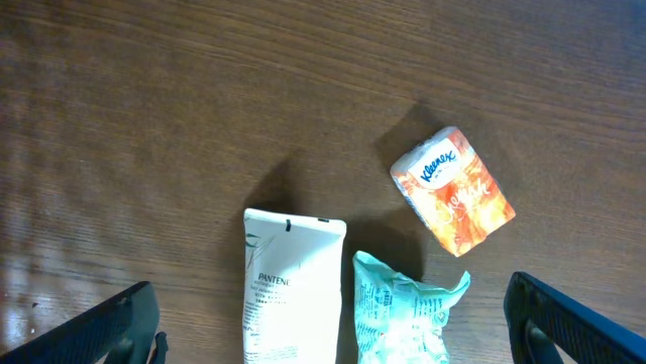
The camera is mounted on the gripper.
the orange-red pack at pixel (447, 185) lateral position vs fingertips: right by 8 cm
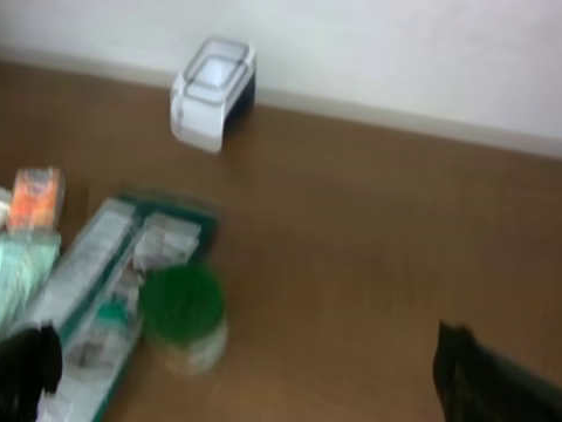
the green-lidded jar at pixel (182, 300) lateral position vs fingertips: left by 4 cm
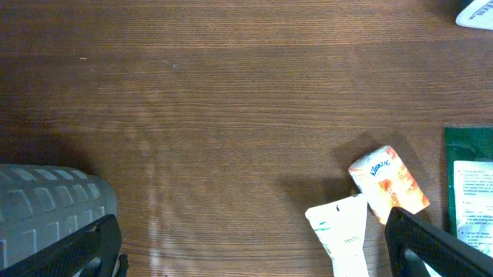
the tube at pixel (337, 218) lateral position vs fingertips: right by 10 cm
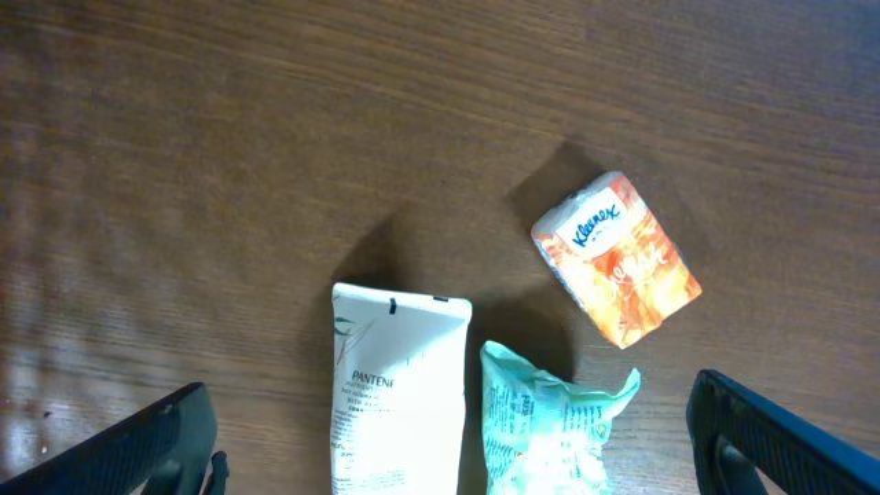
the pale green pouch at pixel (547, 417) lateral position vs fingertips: right by 5 cm
